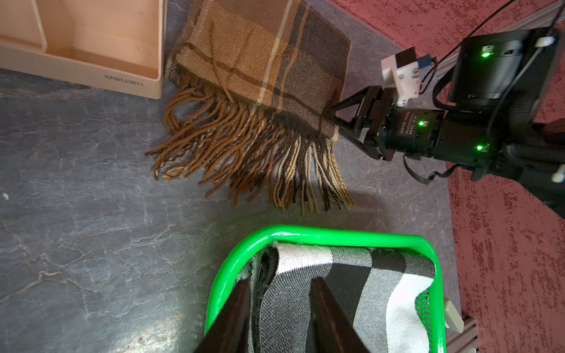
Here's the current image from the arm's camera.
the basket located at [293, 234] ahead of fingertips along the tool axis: 92 mm
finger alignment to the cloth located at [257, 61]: 33 mm to the left / 95 mm up
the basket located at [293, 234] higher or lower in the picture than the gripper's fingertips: higher
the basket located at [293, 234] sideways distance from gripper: 13 mm to the right
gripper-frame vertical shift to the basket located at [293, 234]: 54 mm down
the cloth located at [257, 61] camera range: 287 mm
